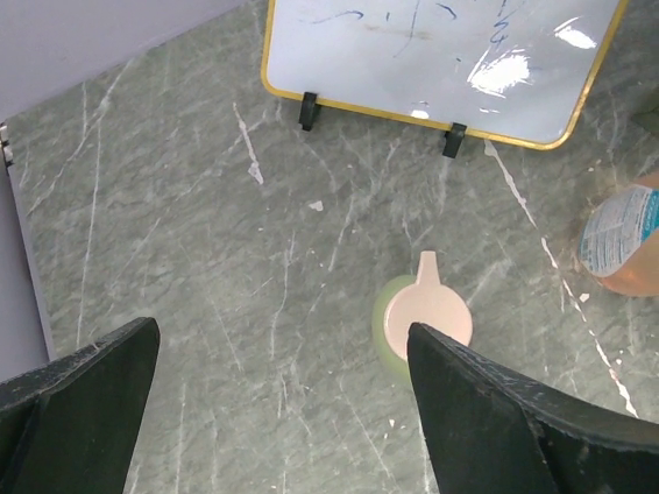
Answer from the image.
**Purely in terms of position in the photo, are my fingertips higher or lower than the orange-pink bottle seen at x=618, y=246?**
The fingertips are lower in the photo.

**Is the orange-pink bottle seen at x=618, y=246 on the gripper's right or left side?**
My answer: right.

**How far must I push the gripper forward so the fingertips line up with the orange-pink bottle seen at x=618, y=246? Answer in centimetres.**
14.4 centimetres.

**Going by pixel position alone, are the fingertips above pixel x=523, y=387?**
Yes.

